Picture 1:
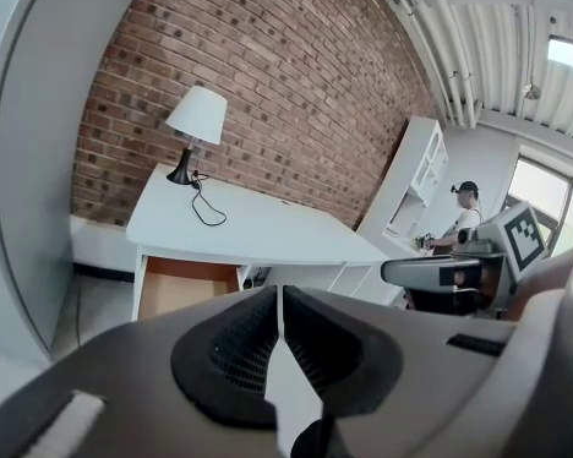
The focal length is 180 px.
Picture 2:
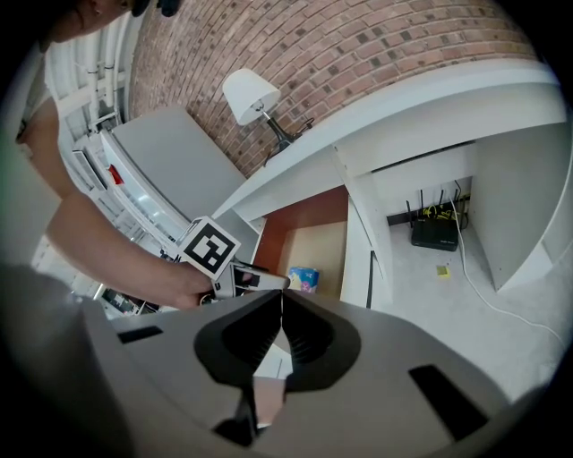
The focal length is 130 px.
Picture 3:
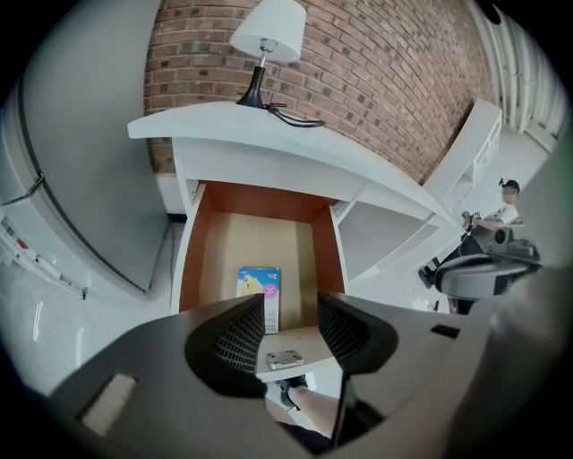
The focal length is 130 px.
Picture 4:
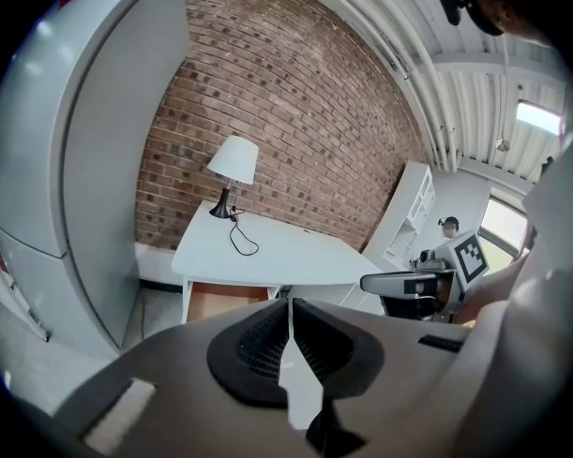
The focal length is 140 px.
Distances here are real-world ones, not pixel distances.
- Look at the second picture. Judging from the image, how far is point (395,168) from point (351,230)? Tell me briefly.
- roughly 51.0 centimetres
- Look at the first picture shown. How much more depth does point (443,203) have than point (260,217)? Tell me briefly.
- Around 129.0 centimetres deeper.
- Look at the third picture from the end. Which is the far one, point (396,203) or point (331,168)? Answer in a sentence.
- The more distant is point (396,203).
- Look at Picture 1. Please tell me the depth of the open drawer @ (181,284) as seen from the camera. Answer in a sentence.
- The depth is 55.8 centimetres.
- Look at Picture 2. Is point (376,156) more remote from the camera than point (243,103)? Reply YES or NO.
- NO.
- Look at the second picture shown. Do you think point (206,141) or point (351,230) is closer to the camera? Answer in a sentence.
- Point (351,230) is closer to the camera.
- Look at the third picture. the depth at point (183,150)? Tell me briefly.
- Approximately 13.6 centimetres.
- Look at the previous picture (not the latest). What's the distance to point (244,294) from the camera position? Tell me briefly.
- About 25.3 centimetres.
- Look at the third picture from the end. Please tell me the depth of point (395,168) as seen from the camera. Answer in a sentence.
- The depth is 46.6 centimetres.
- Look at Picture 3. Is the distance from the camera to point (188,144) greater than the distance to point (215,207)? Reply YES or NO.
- NO.
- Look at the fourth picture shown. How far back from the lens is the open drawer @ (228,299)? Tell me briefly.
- Roughly 51.9 centimetres from the viewpoint.
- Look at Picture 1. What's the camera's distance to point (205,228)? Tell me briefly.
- 48.2 centimetres, roughly.
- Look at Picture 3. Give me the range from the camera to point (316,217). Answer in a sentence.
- It's 37.1 centimetres away.
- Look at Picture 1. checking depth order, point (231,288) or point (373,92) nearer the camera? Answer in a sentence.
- That would be point (231,288).
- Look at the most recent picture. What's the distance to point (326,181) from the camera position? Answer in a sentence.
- I'd estimate 106.2 centimetres.
